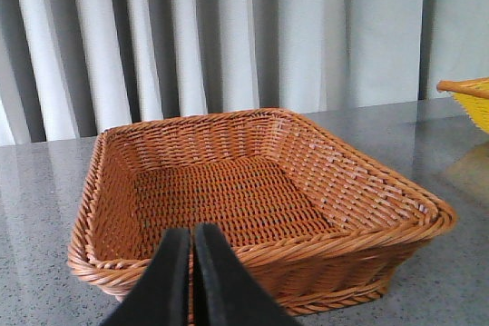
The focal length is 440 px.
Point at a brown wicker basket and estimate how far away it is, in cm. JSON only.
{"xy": [361, 241], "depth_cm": 25.2}
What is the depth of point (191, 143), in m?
0.558
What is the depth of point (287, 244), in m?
0.251
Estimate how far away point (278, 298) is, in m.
0.287
